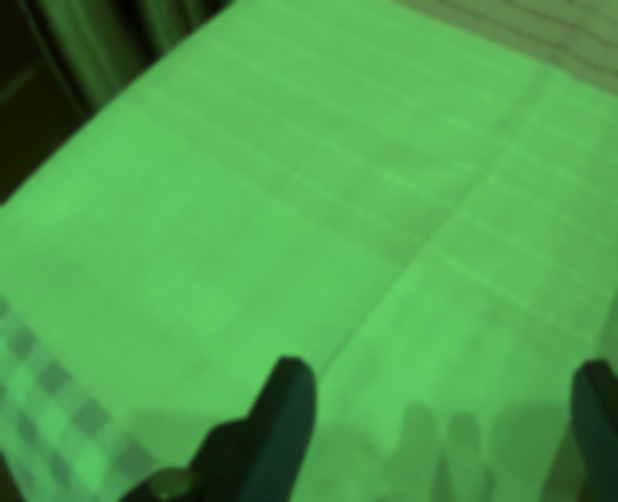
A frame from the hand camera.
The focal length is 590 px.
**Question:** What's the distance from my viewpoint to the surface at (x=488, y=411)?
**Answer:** 18.7 centimeters

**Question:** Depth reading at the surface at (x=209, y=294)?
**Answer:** 22.7 centimeters

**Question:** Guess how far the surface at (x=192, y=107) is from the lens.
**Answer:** 27.7 centimeters

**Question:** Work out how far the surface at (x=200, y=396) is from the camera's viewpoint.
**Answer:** 20.8 centimeters

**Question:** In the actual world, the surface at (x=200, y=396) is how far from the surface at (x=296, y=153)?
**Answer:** 11.0 centimeters

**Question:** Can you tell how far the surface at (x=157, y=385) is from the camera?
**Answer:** 21.3 centimeters

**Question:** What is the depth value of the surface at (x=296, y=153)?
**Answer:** 25.2 centimeters

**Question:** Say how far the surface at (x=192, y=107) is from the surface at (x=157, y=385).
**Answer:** 13.5 centimeters

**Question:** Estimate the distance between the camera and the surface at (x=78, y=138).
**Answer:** 28.2 centimeters

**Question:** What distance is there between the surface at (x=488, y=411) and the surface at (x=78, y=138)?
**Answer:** 23.1 centimeters

